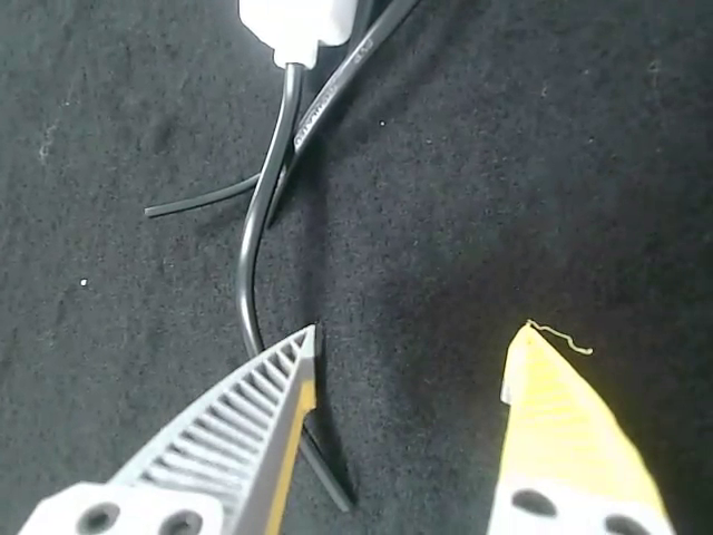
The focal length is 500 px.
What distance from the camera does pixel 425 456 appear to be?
150mm

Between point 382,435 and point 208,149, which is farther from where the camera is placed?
point 208,149

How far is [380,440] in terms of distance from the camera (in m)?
0.156

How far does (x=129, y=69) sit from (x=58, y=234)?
8.0 centimetres

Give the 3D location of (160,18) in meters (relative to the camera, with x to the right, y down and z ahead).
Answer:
(-0.082, -0.106, 0.212)

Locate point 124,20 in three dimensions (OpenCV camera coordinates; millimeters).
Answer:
(-102, -110, 222)

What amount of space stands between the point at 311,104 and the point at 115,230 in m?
0.103

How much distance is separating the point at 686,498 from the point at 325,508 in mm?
101

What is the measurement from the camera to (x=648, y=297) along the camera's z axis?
12.7cm

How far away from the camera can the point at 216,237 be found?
189mm

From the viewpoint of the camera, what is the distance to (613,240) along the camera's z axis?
0.132m

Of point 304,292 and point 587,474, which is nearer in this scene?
point 587,474

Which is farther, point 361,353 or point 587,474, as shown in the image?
point 361,353

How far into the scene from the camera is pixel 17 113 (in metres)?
0.249

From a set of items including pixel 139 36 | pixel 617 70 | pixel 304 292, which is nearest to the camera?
pixel 617 70

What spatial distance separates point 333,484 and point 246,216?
9.3cm

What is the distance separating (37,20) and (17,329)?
15.3cm

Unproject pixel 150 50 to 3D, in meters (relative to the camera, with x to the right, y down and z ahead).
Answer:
(-0.086, -0.092, 0.213)

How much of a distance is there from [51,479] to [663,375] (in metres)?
0.238

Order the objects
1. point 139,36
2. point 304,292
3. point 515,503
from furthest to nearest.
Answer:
point 139,36 > point 304,292 > point 515,503

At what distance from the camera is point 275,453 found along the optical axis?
92 mm

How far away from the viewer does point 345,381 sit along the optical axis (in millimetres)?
162

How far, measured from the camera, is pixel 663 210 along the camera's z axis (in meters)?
0.127
